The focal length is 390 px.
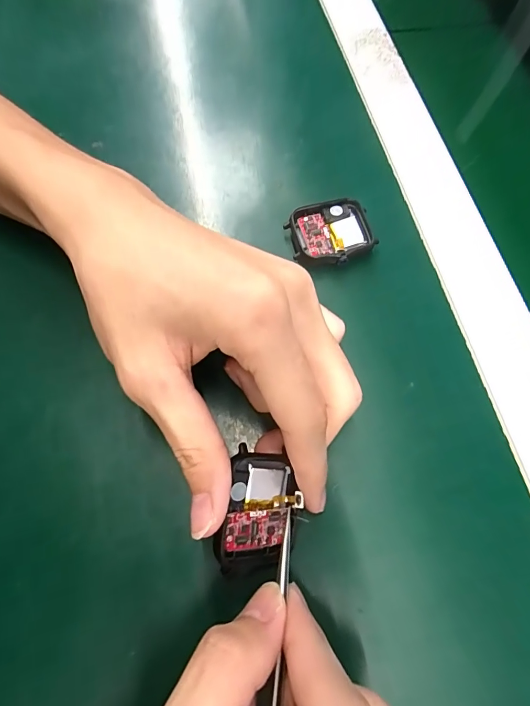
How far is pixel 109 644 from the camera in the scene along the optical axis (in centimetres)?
15.8

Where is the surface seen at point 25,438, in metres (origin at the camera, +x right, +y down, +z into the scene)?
(-0.117, 0.042, 0.189)

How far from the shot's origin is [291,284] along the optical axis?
145 mm

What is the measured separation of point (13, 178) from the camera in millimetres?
167

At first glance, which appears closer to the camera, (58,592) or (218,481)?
(218,481)

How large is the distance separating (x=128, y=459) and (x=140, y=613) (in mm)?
64

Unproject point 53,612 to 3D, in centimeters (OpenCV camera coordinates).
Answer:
(-8.9, 10.9, 16.3)

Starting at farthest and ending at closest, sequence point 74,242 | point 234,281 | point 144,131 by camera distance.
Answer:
point 144,131
point 74,242
point 234,281

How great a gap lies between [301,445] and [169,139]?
21.6 centimetres

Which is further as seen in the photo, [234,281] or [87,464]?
[87,464]

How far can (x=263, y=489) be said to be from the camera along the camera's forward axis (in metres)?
0.163

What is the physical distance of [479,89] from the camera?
2.409ft

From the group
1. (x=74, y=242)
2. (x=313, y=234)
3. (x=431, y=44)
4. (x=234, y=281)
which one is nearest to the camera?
(x=234, y=281)

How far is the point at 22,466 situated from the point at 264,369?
133 mm

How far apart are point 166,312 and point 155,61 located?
243 mm

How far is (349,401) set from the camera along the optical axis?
0.158 metres

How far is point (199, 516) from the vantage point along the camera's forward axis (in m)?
0.143

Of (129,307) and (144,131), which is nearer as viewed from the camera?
(129,307)

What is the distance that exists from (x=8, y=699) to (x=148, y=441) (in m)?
0.108

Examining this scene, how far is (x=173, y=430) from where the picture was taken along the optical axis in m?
0.147

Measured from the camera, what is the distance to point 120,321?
145mm

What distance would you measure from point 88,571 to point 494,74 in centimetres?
95.1

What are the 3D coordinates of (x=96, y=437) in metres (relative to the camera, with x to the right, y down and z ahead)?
(-0.082, 0.042, 0.189)
